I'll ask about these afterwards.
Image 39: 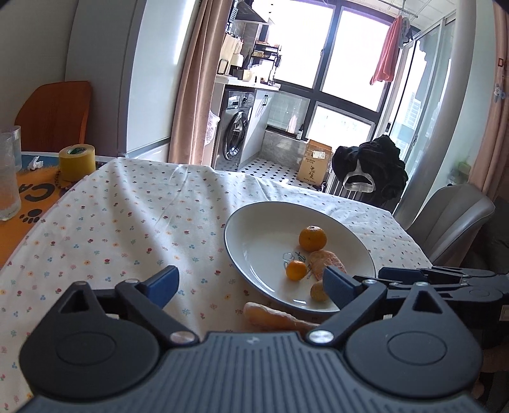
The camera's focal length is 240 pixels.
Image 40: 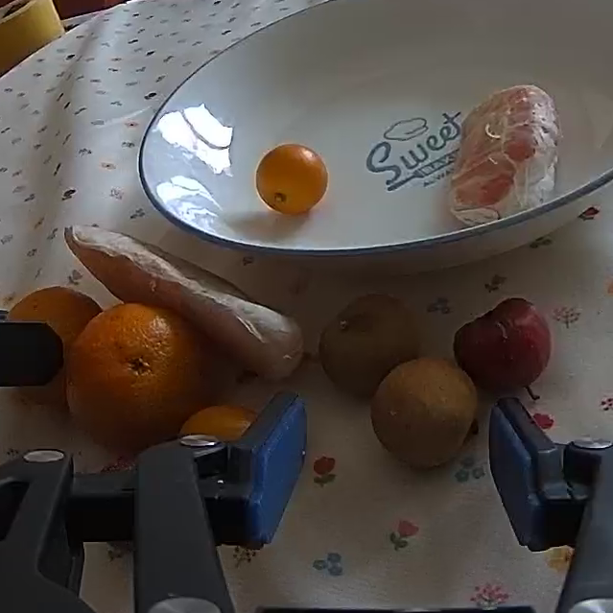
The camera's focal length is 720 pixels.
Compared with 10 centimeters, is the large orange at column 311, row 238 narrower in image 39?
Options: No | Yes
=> Yes
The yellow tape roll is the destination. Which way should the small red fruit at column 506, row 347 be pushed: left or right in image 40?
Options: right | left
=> left
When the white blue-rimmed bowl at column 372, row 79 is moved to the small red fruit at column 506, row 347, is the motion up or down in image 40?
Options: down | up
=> down
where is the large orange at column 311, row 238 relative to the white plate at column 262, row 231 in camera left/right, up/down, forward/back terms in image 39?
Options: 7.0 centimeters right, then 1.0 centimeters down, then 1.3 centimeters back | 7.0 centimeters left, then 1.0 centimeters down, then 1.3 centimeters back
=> 7.0 centimeters right, then 1.0 centimeters down, then 1.3 centimeters back
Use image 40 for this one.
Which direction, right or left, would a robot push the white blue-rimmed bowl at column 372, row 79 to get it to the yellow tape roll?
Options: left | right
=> left
